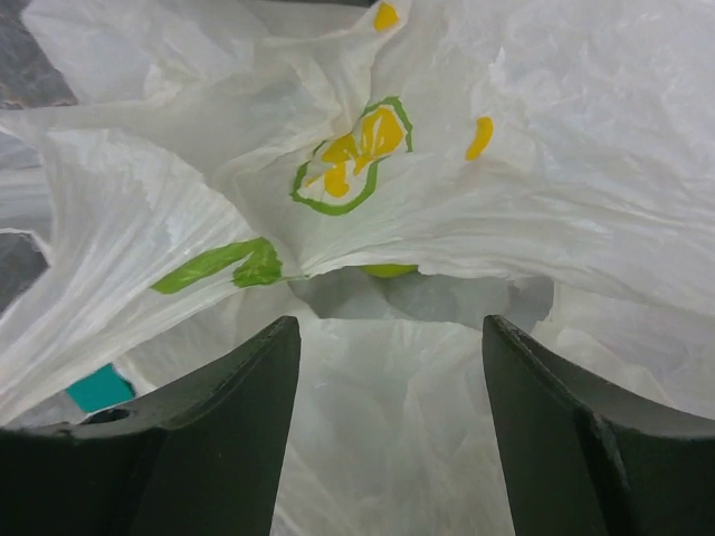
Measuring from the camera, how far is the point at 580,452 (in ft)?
0.226

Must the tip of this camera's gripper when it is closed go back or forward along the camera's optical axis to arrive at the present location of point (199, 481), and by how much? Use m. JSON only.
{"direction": "back", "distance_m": 0.074}

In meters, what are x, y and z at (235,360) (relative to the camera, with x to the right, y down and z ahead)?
(-0.026, 0.020, 0.107)

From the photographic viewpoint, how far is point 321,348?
9.02 inches

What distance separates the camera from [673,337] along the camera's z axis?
23.7cm

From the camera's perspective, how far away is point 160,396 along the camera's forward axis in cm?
8.8

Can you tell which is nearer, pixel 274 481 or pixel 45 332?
pixel 274 481

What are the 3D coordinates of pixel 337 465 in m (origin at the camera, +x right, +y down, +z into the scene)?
(-0.009, 0.091, 0.224)

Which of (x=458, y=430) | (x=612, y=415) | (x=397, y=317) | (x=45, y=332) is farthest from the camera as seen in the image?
(x=397, y=317)

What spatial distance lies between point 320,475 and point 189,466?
0.544ft

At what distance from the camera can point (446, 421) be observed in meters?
0.218

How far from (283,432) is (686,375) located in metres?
0.219

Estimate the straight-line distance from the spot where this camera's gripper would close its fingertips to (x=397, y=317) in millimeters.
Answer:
92

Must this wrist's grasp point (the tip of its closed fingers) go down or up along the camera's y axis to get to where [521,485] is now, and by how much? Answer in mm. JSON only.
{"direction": "down", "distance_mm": 30}

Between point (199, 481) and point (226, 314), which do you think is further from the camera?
point (226, 314)

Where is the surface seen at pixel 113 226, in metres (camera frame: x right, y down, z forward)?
(-0.081, -0.014, 0.166)

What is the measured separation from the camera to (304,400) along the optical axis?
8.92 inches

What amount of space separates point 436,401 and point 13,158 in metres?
0.241

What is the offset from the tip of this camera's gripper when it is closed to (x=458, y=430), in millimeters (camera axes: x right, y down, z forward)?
(35, 56, 67)

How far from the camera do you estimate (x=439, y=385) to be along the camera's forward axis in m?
0.221

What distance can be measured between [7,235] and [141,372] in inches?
4.49

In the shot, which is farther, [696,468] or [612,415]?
[612,415]

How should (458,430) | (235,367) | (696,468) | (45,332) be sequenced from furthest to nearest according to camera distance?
1. (458,430)
2. (45,332)
3. (235,367)
4. (696,468)

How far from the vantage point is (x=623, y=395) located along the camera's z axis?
0.080 metres

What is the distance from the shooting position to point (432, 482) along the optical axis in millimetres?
215

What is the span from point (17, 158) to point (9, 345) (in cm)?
13.6

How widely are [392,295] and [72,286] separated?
0.437ft
